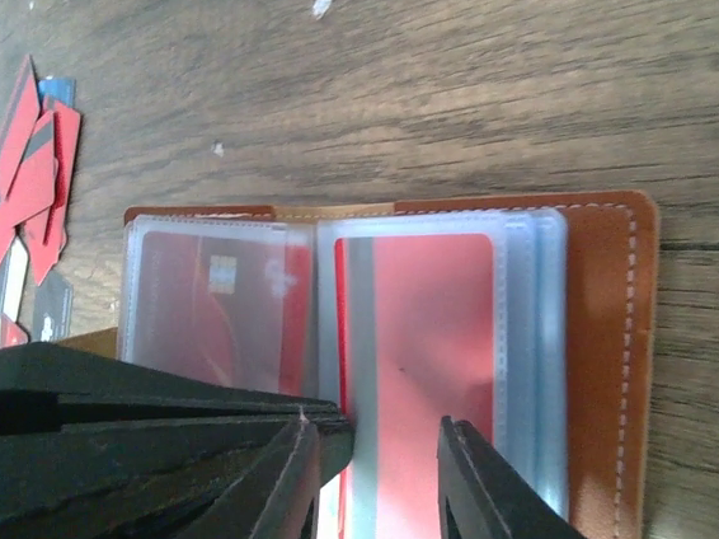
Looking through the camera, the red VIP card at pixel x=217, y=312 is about 14.5 cm away.
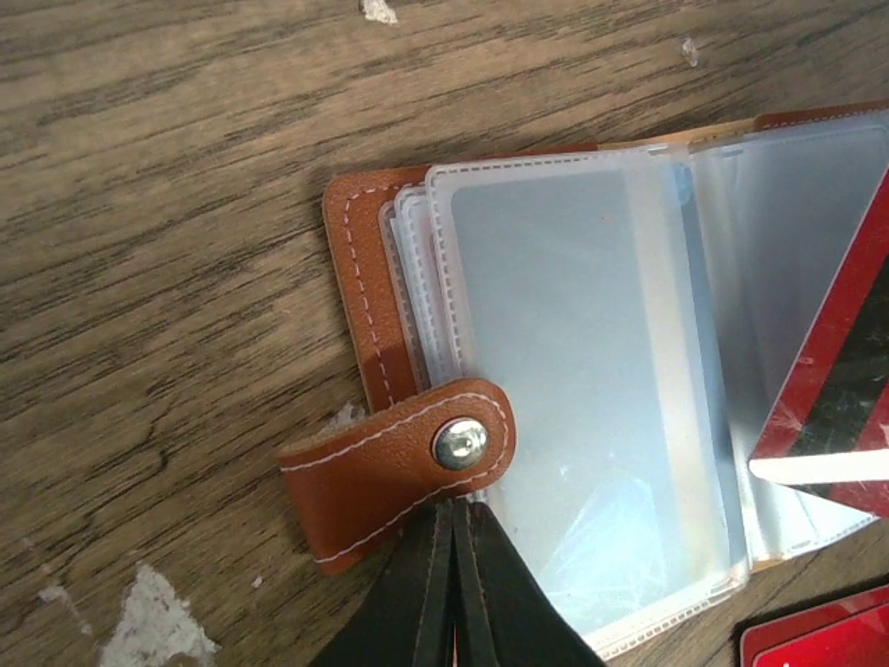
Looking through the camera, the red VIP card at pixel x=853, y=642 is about 14.3 cm away.
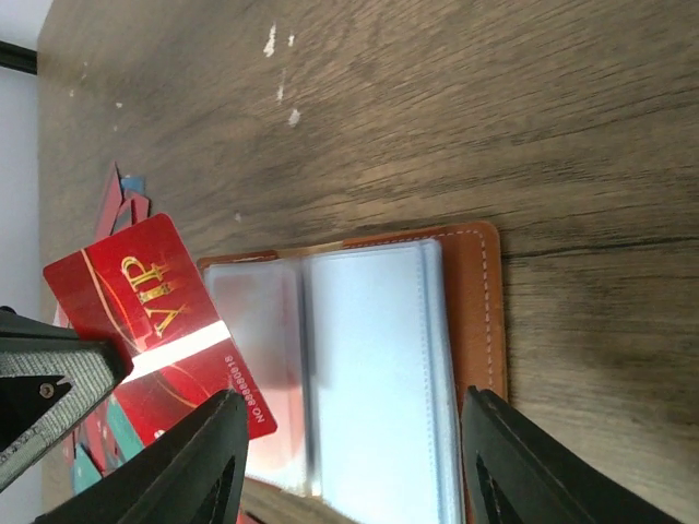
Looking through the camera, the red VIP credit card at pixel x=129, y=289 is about 14.5 cm away.
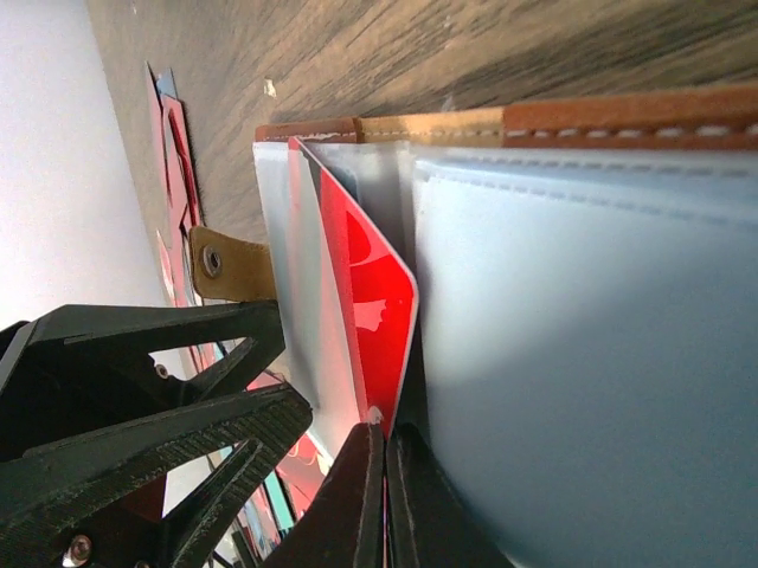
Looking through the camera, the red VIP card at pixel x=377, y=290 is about 7.8 cm away.
